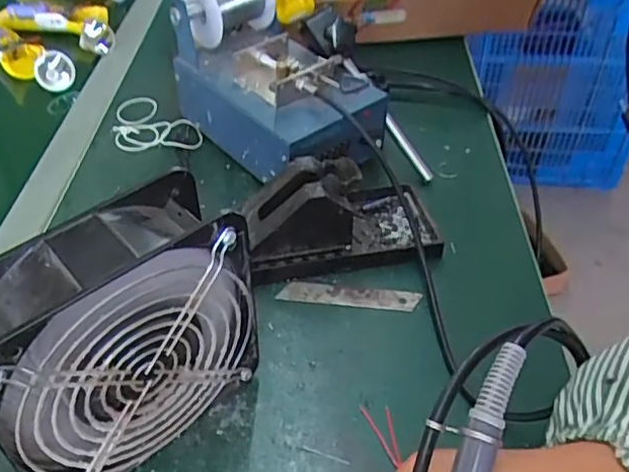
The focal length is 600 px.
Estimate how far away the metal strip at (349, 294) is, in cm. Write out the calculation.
Opposite edges: (281, 289), (419, 302)
Physical size ≈ 10.2 cm
Size in the image = sqrt((419 - 281)^2 + (302 - 289)^2) = 139 px
Depth = focal length * physical size / size in the image = 600 * 10.2 / 139 = 44.0 cm
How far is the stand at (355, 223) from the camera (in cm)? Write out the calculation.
Opposite edges: (249, 253), (435, 225)
Physical size ≈ 14.6 cm
Size in the image = sqrt((435 - 249)^2 + (253 - 225)^2) = 188 px
Depth = focal length * physical size / size in the image = 600 * 14.6 / 188 = 46.6 cm
